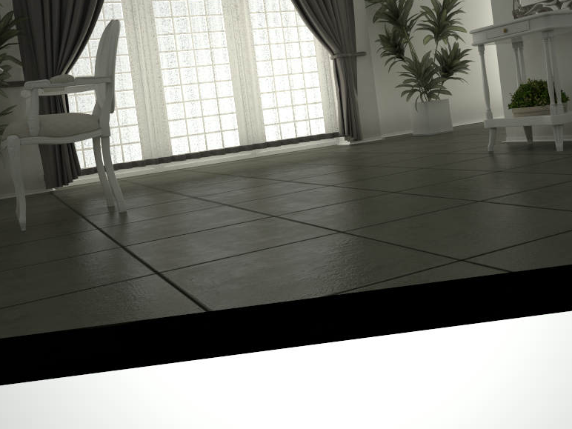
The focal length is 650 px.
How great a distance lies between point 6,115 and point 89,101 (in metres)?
0.68

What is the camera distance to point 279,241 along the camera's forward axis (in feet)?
7.16

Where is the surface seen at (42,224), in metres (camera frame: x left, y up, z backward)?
(1.26, -0.05, -3.48)

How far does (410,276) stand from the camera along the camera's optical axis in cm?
154

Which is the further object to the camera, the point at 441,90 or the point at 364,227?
the point at 441,90

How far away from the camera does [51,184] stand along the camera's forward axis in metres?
5.61

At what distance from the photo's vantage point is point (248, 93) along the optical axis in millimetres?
6445

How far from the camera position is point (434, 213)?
7.55ft

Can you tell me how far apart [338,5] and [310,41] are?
1.54 ft

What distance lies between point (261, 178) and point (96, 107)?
1.20 m

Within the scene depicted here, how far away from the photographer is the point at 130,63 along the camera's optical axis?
5.88m

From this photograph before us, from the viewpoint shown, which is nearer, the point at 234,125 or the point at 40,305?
the point at 40,305

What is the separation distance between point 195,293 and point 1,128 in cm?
433

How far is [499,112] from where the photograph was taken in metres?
8.13

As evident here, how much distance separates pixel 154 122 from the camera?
19.8 feet

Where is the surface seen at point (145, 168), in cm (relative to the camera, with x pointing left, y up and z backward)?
(135, 45, -638)

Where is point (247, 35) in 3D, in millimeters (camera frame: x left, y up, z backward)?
(391, 1774, -6367)

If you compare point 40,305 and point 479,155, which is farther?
point 479,155

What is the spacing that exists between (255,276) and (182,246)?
644 millimetres

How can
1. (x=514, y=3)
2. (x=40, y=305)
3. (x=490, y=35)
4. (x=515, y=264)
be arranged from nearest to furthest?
1. (x=515, y=264)
2. (x=40, y=305)
3. (x=490, y=35)
4. (x=514, y=3)

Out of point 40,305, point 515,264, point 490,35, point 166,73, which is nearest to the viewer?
point 515,264

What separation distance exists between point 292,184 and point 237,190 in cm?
33

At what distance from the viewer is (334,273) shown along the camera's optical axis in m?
1.67
